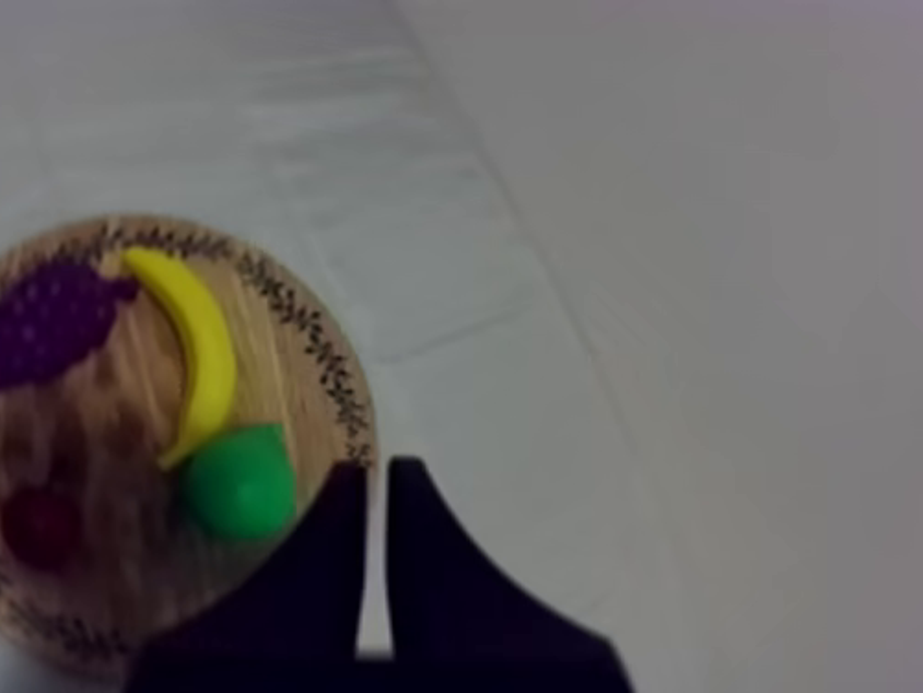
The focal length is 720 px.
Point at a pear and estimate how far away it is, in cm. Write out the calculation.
Pixel: (240, 483)
Opposite edges: (224, 434), (254, 538)
Size in the image = sqrt((254 - 224)**2 + (538 - 434)**2) = 108 px
Actual size ~ 6.2 cm
Distance = focal length * actual size / size in the image = 720 * 6.2 / 108 = 41.3 cm
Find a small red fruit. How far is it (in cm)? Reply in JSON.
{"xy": [41, 526], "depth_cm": 34.4}
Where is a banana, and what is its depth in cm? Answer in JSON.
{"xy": [194, 352], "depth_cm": 42.6}
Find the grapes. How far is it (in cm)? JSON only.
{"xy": [41, 325], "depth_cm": 37.2}
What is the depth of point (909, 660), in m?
0.440
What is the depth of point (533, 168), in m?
0.601
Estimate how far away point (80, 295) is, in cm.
38.7
